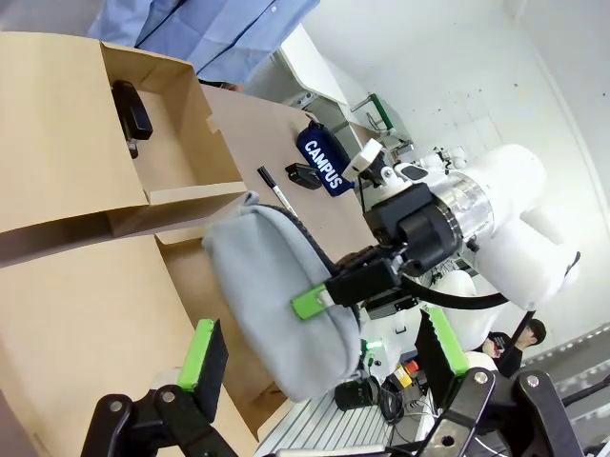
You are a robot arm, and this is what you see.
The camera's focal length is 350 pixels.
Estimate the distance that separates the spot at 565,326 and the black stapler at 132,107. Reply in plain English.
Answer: My estimate is 4.305 m.
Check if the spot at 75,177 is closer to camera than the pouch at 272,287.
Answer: Yes.
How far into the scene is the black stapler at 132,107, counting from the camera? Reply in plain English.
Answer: That's 0.424 m.
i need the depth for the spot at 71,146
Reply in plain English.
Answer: Estimated at 0.264 m.
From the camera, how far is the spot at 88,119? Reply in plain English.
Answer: It's roughly 0.289 m from the lens.
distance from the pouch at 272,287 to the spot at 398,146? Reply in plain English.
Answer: About 2.583 m apart.
